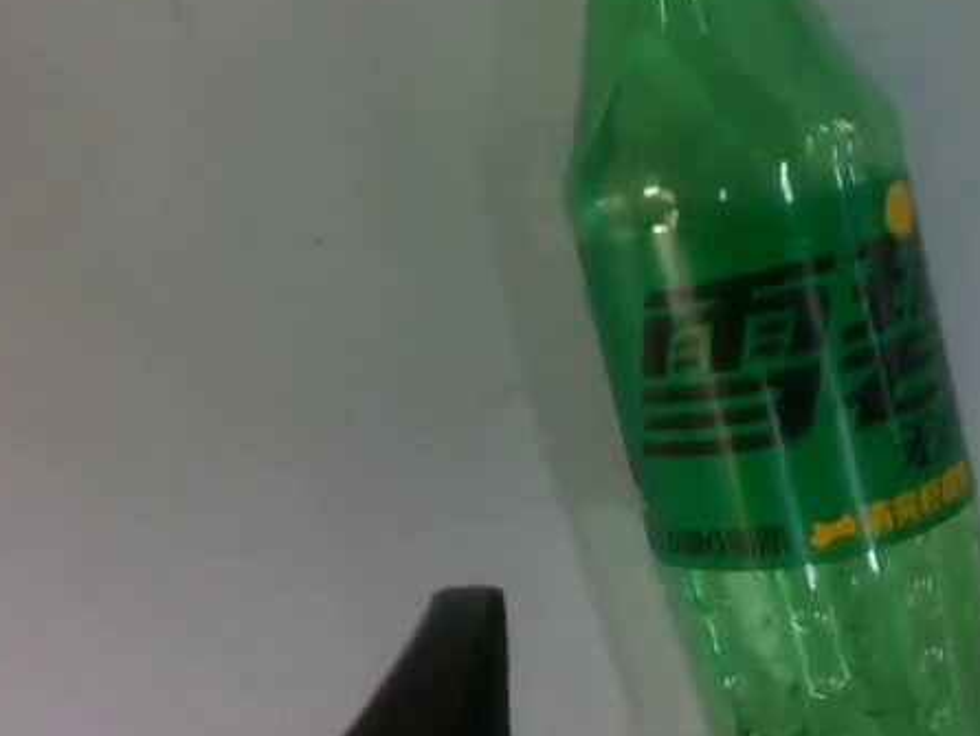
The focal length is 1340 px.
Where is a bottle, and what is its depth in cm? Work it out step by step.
Position in the image: (741, 198)
Endpoints: (599, 330), (921, 258)
Apparent size = sqrt((921 - 599)^2 + (330 - 258)^2) = 330 px
Actual size: about 5.7 cm
Distance from the camera = focal length * actual size / apparent size = 1340 * 5.7 / 330 = 23.1 cm
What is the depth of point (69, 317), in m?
0.25
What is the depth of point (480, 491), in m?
0.27
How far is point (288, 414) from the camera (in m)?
0.26
